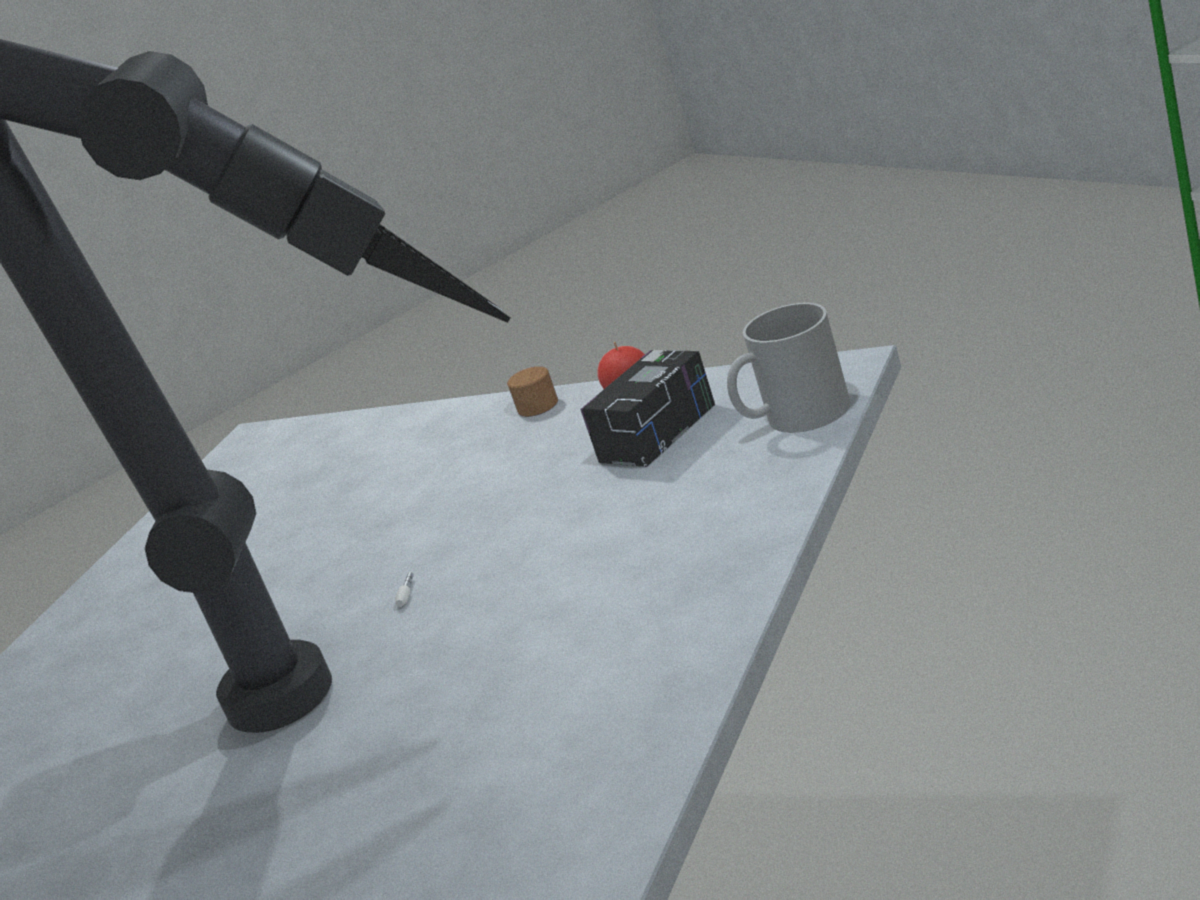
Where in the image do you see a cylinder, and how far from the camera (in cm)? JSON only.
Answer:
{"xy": [532, 391], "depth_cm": 194.9}

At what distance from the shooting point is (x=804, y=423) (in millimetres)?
1719

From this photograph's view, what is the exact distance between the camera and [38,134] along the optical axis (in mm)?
4450

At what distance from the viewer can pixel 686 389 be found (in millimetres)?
1802

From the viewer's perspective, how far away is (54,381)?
459.5 centimetres

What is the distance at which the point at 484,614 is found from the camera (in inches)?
62.72

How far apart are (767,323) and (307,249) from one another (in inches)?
24.19

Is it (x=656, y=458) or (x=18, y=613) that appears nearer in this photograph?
(x=656, y=458)

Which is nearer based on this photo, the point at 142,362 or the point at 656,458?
the point at 142,362

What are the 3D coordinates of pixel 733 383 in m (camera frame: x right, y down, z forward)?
(0.133, -0.066, 1.708)

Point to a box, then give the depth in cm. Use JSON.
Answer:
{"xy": [648, 407], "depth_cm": 175.6}

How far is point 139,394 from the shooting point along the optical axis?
141.2cm

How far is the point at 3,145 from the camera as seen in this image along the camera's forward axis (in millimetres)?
1325

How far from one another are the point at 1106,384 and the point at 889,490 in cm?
51.8

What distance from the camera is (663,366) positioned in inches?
71.11

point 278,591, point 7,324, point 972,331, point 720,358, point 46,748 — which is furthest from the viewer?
point 7,324

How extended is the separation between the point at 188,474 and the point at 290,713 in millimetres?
237

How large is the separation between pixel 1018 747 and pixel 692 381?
1058mm

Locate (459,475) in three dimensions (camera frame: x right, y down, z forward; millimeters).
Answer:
(-155, 28, 1883)
